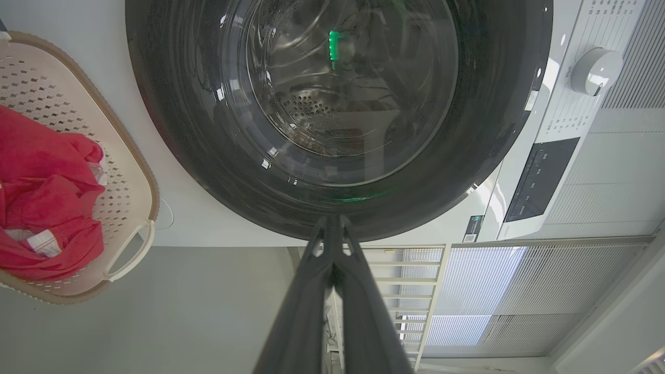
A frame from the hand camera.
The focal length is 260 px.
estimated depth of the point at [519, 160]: 37.2 centimetres
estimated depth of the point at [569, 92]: 31.9 centimetres
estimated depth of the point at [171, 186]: 41.5 centimetres
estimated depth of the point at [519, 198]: 41.3 centimetres
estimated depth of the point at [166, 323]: 58.4 centimetres
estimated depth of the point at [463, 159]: 33.6 centimetres
